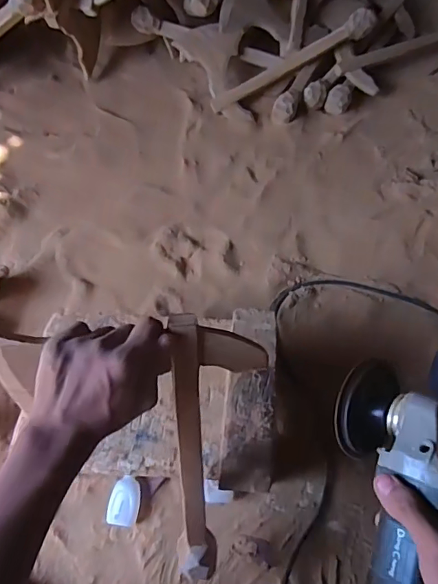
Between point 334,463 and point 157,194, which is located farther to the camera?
point 157,194

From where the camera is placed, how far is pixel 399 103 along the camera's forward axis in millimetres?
997

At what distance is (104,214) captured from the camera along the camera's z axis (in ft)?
3.056

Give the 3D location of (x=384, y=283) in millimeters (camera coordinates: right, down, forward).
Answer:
(300, -15, 837)

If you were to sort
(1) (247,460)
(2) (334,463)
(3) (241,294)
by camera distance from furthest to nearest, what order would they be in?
(3) (241,294), (2) (334,463), (1) (247,460)

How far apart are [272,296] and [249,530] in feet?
1.248

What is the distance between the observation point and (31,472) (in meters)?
0.367

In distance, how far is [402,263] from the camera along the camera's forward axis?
85.0 centimetres

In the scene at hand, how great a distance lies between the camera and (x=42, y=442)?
0.379m

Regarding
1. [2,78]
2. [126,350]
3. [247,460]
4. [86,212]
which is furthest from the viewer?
[2,78]

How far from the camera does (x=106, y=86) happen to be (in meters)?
1.076

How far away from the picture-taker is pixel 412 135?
3.177ft

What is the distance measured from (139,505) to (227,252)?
450mm

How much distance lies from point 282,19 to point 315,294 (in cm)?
57.9

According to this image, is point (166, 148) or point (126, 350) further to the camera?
point (166, 148)

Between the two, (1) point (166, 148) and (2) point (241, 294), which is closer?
(2) point (241, 294)

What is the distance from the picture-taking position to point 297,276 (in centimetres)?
85.6

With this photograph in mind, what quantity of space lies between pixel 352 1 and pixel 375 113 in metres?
0.257

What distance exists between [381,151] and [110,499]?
81.9 cm

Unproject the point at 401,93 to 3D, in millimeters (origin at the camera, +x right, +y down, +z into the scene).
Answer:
(398, -431, 1003)

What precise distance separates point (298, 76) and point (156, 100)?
312 mm

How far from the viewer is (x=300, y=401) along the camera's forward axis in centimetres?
76.5

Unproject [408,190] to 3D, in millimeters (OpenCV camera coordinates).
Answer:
(376, -201, 915)
